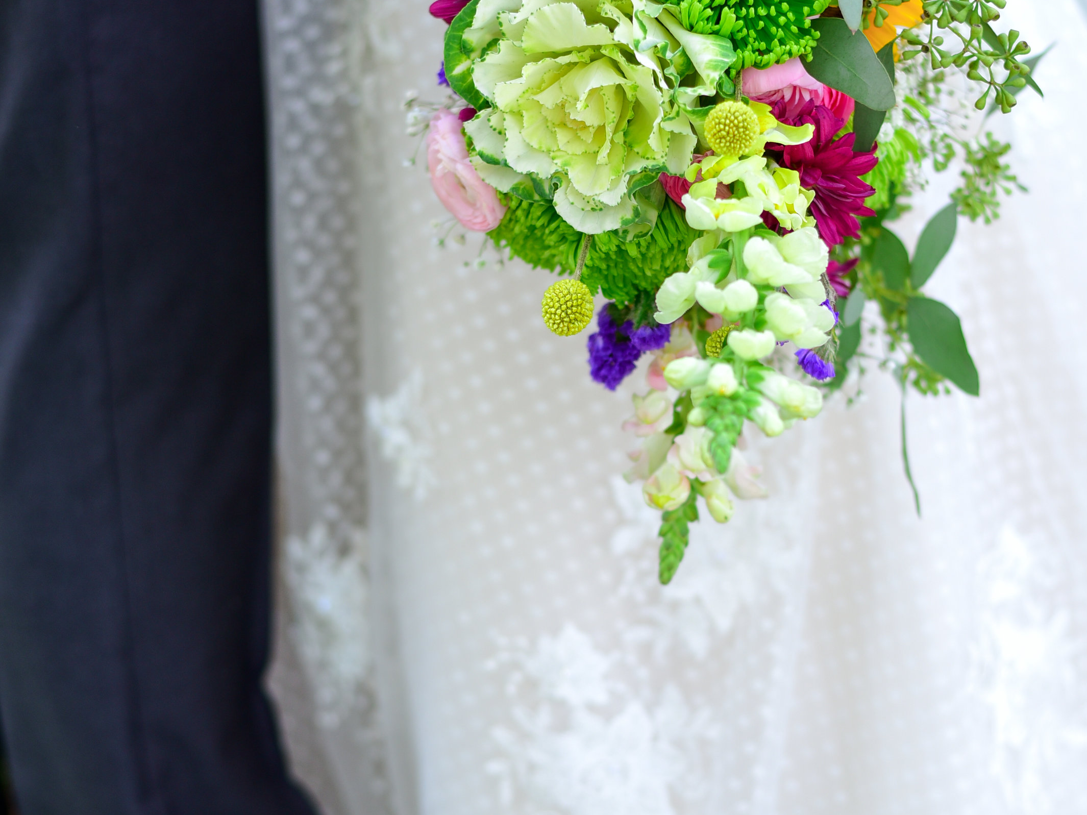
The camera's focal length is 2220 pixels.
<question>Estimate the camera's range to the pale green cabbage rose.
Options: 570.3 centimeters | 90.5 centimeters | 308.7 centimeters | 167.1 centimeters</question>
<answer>90.5 centimeters</answer>
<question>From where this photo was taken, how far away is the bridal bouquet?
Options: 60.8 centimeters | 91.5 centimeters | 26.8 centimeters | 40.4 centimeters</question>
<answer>91.5 centimeters</answer>
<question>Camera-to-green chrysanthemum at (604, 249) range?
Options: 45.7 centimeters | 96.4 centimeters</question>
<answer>96.4 centimeters</answer>
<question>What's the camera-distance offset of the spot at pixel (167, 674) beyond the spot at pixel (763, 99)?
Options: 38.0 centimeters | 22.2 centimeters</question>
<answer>38.0 centimeters</answer>
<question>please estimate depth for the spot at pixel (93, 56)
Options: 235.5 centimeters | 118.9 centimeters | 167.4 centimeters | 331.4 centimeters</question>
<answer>118.9 centimeters</answer>
